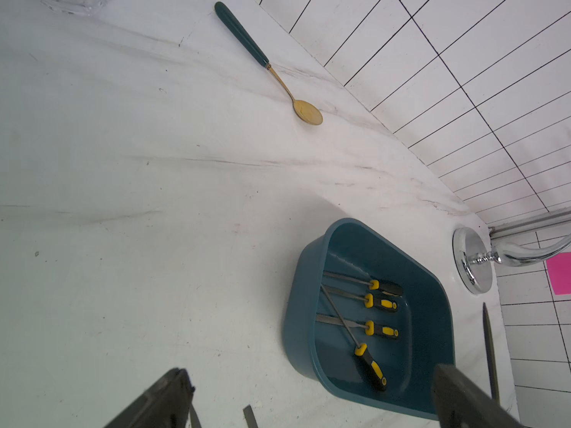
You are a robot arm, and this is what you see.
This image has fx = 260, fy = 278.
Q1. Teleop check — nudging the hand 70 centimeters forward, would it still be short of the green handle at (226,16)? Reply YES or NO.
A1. NO

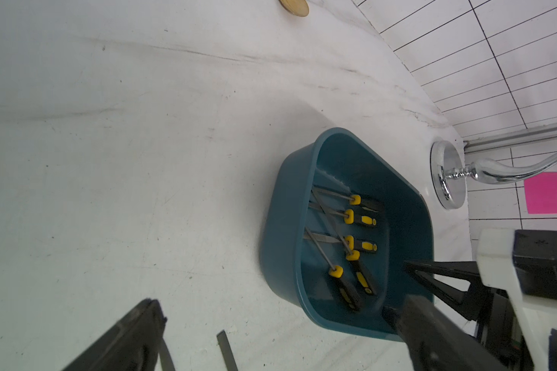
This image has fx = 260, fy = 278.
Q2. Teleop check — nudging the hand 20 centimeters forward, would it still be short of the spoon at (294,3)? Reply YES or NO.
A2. YES

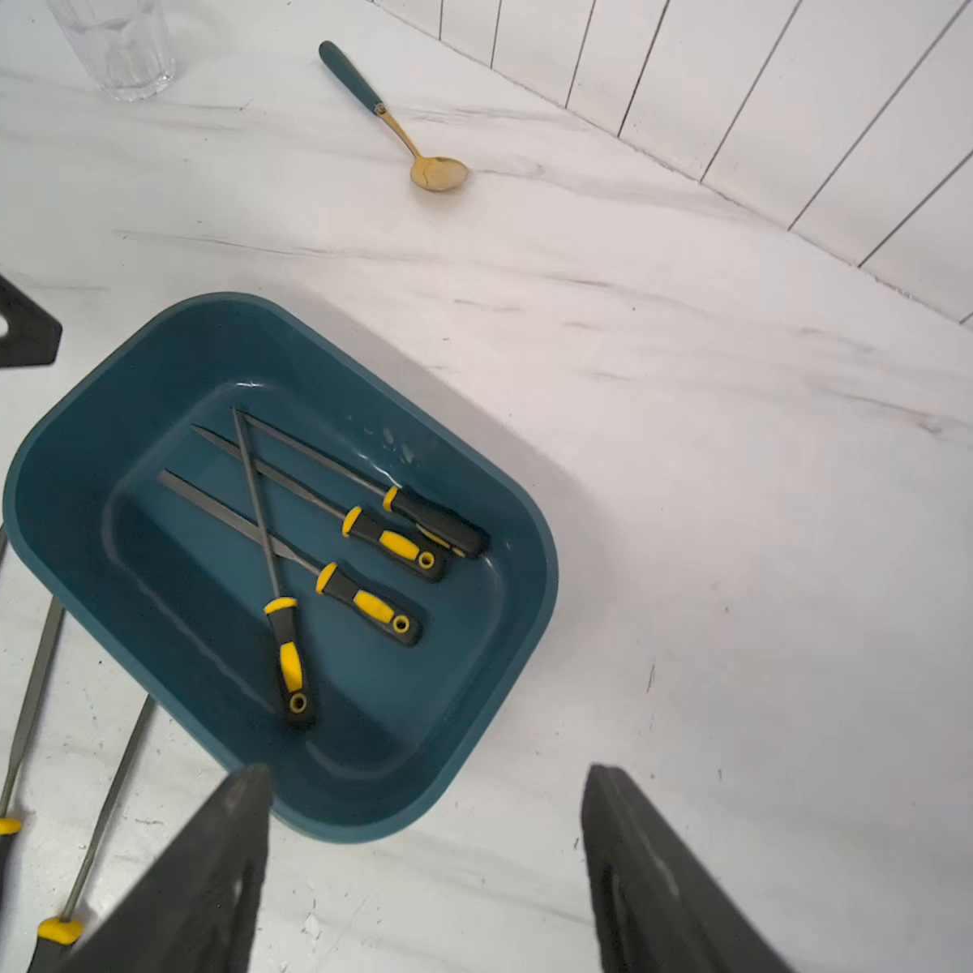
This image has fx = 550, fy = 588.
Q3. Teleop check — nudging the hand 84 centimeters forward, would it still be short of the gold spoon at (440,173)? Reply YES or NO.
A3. NO

